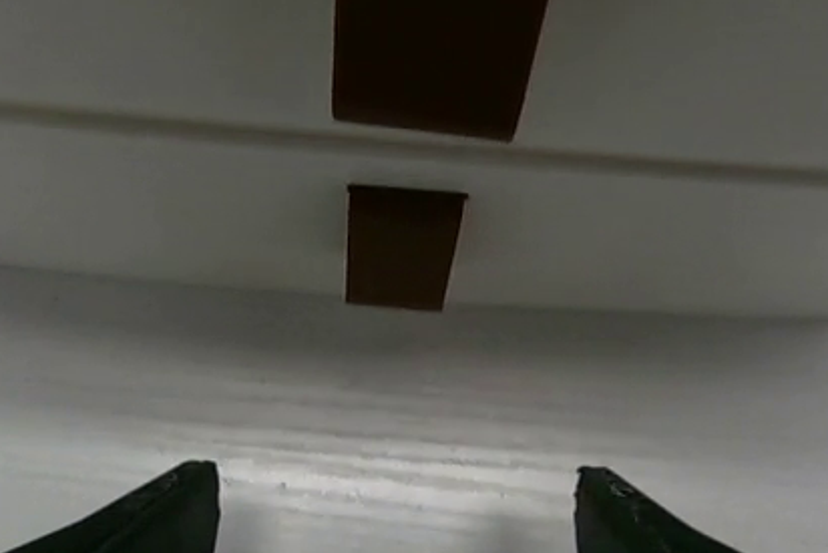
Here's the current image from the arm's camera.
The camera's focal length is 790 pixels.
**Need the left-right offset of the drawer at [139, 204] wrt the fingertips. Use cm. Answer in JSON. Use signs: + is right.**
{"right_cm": -4.6}

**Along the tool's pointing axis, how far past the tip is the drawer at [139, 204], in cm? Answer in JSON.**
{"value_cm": 3.6}

